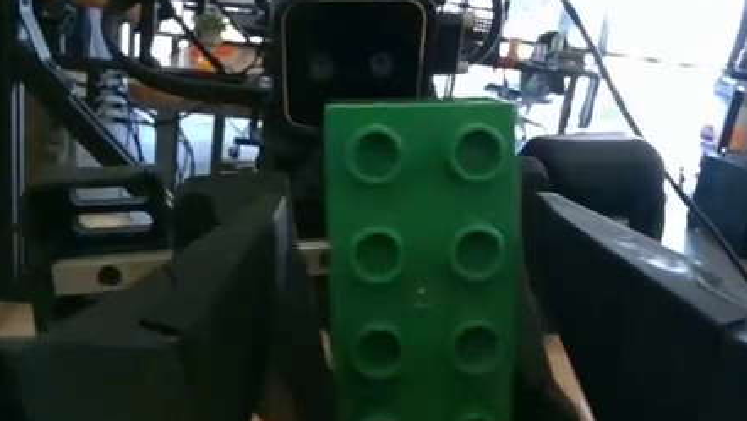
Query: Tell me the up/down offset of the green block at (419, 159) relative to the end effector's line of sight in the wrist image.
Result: Up: 2.0 cm.
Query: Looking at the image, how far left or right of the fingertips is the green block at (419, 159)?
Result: Left: 0.2 cm.
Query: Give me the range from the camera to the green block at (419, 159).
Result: 9.0 cm.
